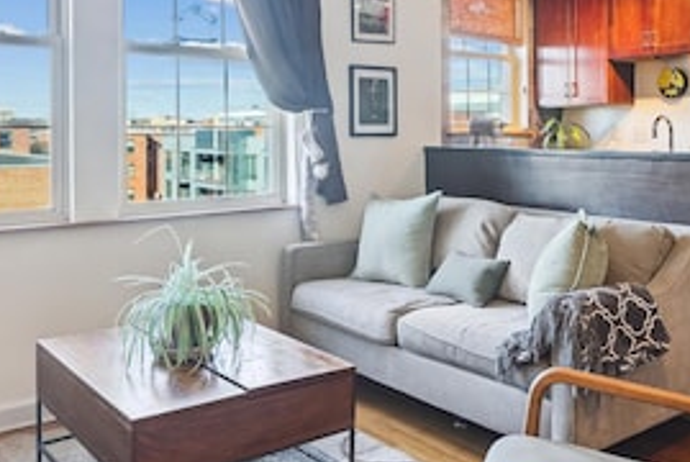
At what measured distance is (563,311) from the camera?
268 centimetres

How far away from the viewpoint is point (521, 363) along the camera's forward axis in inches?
109

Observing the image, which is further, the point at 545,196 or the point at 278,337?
the point at 545,196

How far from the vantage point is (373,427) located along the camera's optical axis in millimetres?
3461

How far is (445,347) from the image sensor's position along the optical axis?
10.3ft

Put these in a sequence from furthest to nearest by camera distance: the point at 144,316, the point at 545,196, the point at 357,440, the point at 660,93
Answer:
the point at 660,93 > the point at 545,196 > the point at 357,440 > the point at 144,316

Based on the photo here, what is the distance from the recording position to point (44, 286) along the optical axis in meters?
3.75

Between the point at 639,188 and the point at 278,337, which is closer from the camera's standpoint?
the point at 278,337

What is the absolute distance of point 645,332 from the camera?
2.71 m

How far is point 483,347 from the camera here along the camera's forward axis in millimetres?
2960

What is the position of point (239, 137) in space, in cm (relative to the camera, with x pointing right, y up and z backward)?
(-53, 51, -432)

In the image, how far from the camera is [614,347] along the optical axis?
105 inches

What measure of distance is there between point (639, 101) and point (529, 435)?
4.12 meters

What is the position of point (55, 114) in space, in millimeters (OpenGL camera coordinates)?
(-1274, 539, -3787)

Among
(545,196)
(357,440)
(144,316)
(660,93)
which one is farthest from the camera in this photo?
(660,93)

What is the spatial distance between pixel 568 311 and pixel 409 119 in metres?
2.31

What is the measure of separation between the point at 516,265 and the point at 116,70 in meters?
2.05

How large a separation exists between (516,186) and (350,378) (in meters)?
2.01

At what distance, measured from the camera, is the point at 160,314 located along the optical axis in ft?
8.73

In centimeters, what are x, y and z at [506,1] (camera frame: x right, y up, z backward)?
(122, 172, -572)

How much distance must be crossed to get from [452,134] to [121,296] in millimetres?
2409

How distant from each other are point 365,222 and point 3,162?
1694 millimetres

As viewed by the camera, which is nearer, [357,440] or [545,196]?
[357,440]
